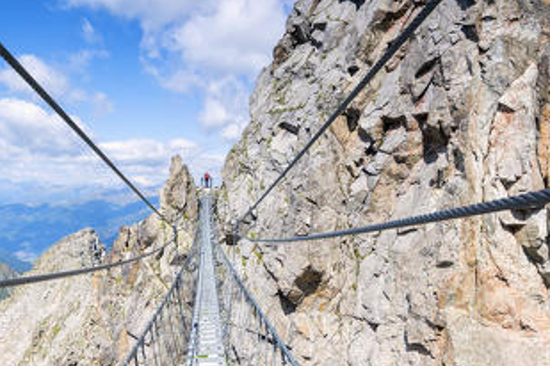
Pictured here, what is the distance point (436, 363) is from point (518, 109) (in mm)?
6815

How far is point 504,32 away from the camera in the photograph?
12888 millimetres

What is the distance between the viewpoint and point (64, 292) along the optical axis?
155 feet

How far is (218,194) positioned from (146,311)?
10259 mm

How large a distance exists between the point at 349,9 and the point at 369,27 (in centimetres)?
404

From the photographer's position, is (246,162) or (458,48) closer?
(458,48)

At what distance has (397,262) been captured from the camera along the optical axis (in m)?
13.1

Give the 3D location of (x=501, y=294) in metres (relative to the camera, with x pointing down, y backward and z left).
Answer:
(2.84, -11.47, -5.41)

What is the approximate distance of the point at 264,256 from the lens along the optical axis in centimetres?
1701

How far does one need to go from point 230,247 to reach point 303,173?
659cm

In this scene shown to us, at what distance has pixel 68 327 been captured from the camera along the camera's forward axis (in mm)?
41977

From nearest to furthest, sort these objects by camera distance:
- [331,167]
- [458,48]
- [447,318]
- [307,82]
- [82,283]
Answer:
[447,318], [458,48], [331,167], [307,82], [82,283]

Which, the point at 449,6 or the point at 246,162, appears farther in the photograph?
the point at 246,162

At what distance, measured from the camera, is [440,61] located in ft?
45.7

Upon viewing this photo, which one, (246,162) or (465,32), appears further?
(246,162)

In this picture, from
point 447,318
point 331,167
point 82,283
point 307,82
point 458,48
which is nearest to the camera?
point 447,318

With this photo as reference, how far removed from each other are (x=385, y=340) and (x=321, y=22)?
1664cm

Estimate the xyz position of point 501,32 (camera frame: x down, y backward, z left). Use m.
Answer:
(-3.88, -12.91, -5.76)

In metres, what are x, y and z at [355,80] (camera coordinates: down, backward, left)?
(-4.02, -18.46, -2.99)

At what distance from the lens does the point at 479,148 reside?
12329mm

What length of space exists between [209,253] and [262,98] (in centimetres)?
1107

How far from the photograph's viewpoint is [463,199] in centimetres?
1215

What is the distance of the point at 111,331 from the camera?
25.8 m
